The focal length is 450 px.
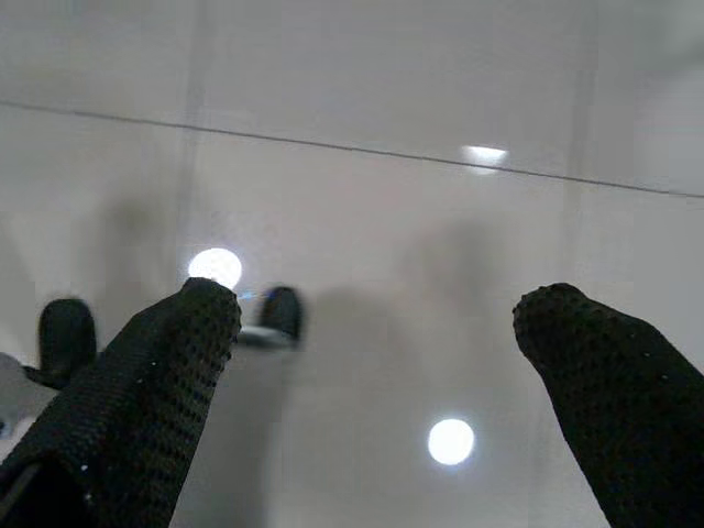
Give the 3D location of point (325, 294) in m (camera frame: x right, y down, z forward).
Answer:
(-0.033, 0.046, 0.591)

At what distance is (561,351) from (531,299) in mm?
16

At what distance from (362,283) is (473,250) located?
0.514ft

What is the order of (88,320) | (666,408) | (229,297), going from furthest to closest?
(88,320), (229,297), (666,408)

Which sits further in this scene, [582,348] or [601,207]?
[601,207]

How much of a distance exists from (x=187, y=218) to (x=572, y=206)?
1.710ft

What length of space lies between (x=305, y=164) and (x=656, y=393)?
0.55m

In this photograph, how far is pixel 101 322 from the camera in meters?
0.58

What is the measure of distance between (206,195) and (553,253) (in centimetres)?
47.5

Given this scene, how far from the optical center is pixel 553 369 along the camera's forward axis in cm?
8.9

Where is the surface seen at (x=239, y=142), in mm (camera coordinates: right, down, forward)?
(-146, -155, 584)

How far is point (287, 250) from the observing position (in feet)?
1.93

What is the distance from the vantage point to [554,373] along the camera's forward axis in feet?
0.29

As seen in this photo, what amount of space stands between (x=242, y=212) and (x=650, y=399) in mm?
559

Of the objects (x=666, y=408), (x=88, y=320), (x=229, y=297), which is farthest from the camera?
(x=88, y=320)

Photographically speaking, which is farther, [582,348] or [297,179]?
[297,179]

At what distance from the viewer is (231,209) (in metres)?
0.59

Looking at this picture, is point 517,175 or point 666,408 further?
point 517,175

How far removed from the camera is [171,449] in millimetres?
68

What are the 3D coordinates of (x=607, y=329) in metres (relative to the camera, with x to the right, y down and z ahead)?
(0.045, 0.012, 0.076)

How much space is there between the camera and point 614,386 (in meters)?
0.07

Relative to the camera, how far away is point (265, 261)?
1.927 feet

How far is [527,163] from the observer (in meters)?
0.60
